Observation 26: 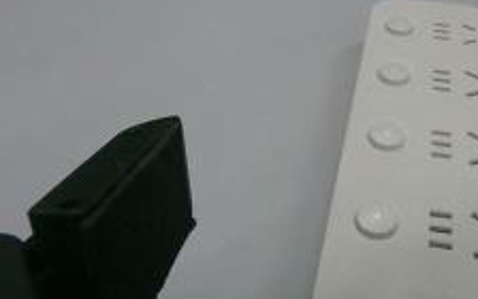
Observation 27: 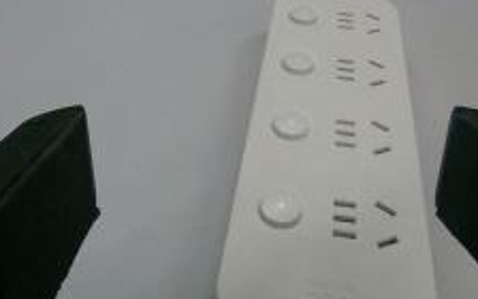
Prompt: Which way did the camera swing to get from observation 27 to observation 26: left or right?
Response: left

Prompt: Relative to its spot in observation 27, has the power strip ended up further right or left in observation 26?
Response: right

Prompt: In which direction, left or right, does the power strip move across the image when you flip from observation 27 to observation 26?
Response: right

